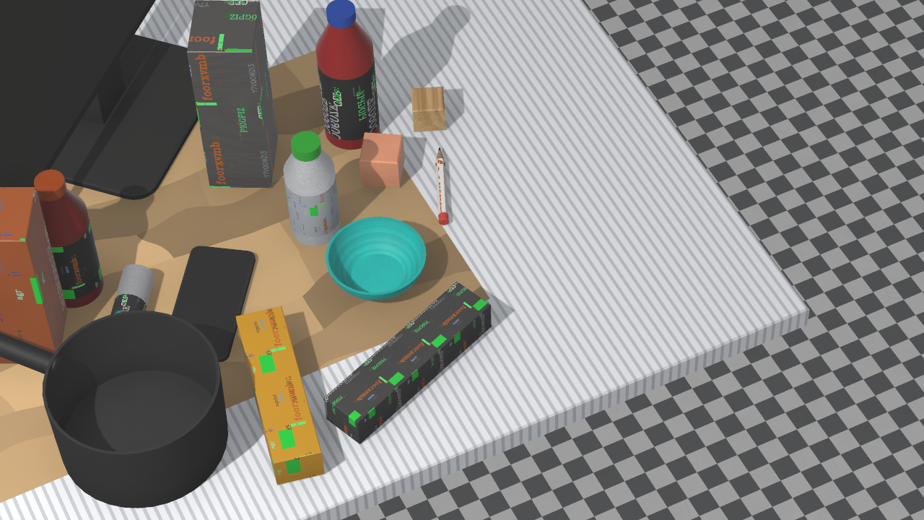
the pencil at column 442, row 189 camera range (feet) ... 8
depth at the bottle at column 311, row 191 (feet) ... 8
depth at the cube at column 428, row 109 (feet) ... 8
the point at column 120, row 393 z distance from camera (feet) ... 8
